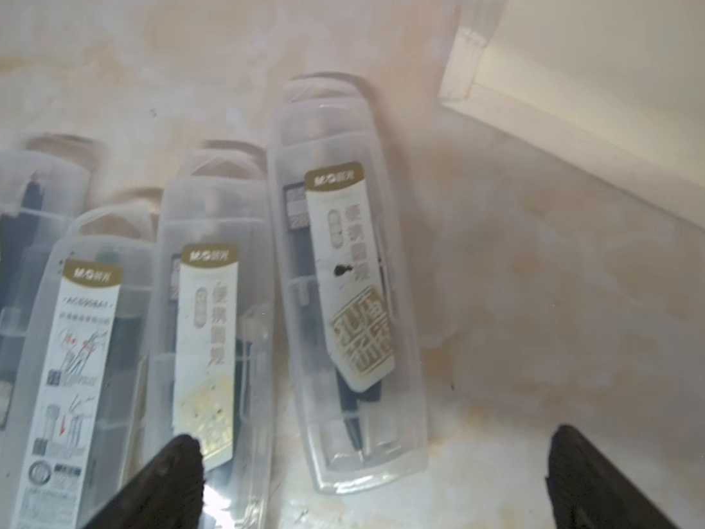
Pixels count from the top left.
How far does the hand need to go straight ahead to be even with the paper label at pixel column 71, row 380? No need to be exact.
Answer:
2 in from the fingertips.
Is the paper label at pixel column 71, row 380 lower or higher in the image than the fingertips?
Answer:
In the image, the paper label at pixel column 71, row 380 appears higher than the fingertips.
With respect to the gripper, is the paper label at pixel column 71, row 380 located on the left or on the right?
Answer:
left
